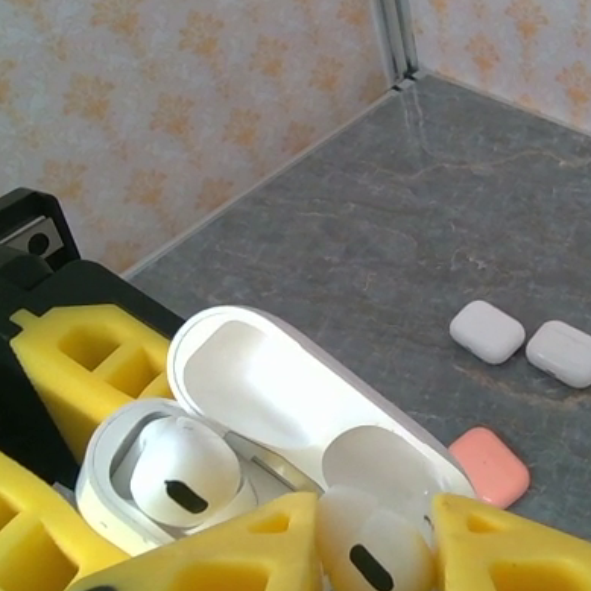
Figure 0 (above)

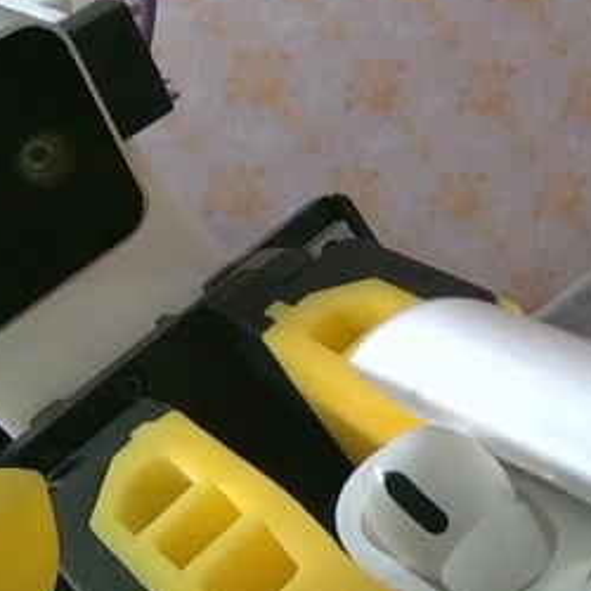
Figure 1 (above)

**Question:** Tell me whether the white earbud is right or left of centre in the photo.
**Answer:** right

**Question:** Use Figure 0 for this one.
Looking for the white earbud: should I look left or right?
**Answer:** left

